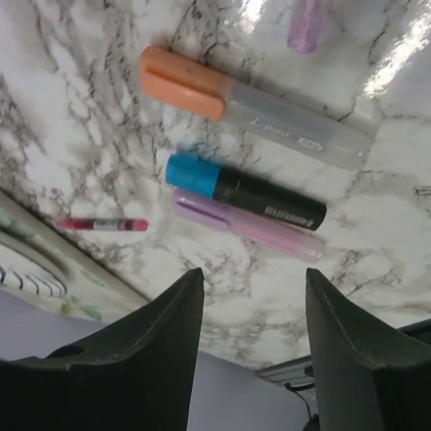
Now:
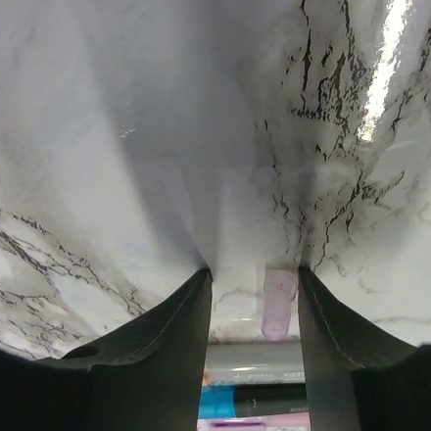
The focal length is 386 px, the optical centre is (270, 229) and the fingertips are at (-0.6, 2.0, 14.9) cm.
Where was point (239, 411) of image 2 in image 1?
[218, 190]
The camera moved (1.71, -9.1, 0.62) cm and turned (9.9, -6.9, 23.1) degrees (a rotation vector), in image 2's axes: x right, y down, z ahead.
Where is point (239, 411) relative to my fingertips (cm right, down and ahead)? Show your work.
Same point in image 1: (218, 190)
Lens distortion: small
With the camera's turn undone = (218, 190) rotated by (-9.9, 6.9, -23.1) degrees = (266, 269)
Disparity in y = 269 − 411 = -142 px
Pixels from centre = 269 − 229 = 40 px
Depth = (focal length × move down − pixels from centre × move ahead) / disparity = (386 × (-9.1) − 40 × 0.62) / (-142) = (-3512.6 − 24.8) / (-142) = -3537.4 / (-142) = 24.9 cm
Right of the camera ≈ -2.0 cm
Down from the camera ≈ 11.9 cm
From the fingertips = (right, down, depth) − fingertips = (-2.0, 11.9, 24.9) − (-0.6, 2.0, 14.9) = (-1.4, 9.9, 10.0) cm
Would the fingertips close on that exact spot? no
